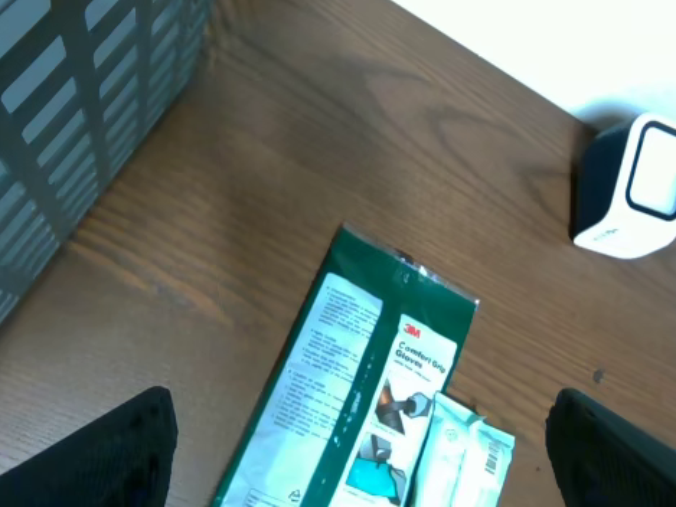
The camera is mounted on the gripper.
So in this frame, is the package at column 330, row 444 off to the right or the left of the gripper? left
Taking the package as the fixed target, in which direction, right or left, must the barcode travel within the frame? left
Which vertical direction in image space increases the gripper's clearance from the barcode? up
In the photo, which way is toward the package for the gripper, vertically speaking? down
